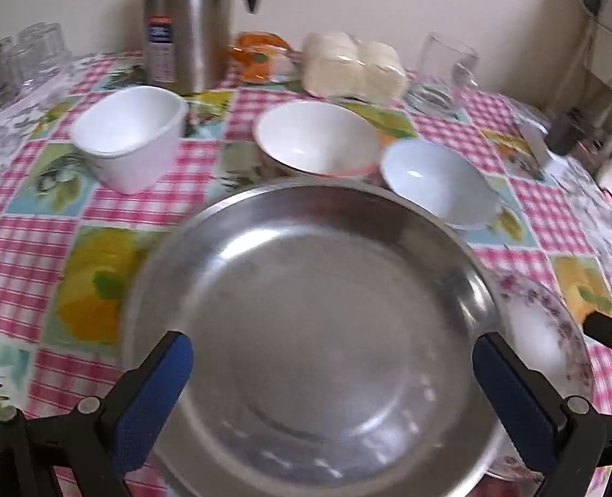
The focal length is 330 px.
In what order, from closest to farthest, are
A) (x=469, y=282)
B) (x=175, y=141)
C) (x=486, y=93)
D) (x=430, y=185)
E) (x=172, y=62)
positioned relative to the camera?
(x=469, y=282) < (x=175, y=141) < (x=430, y=185) < (x=172, y=62) < (x=486, y=93)

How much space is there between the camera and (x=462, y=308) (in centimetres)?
20.8

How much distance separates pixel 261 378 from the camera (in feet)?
0.628

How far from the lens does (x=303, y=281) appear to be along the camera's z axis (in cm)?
22.7

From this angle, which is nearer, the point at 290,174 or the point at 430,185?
the point at 290,174

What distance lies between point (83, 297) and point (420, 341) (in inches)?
10.14

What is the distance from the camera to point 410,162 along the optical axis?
1.012 ft

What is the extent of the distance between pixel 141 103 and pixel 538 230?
0.484 m

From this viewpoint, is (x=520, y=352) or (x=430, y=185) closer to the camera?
(x=520, y=352)

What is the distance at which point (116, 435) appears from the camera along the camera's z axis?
6.0 cm

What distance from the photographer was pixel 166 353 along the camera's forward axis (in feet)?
0.304

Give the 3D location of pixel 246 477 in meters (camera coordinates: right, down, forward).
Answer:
(-0.035, 0.126, 0.150)

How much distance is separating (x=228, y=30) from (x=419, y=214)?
370 millimetres

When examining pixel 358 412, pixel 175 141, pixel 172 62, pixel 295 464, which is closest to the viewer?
pixel 295 464

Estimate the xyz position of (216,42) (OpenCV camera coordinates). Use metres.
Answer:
(-0.125, -0.273, 0.372)

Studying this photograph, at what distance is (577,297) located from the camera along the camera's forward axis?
0.283 meters

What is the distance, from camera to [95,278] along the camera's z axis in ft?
0.766

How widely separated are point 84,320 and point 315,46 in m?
0.422

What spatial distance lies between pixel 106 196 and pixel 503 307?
0.352 metres

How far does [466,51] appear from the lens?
400mm

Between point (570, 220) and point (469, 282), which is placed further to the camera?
point (570, 220)

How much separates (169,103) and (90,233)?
0.486 ft

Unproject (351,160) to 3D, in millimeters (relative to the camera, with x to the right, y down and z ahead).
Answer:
(44, -87, 317)
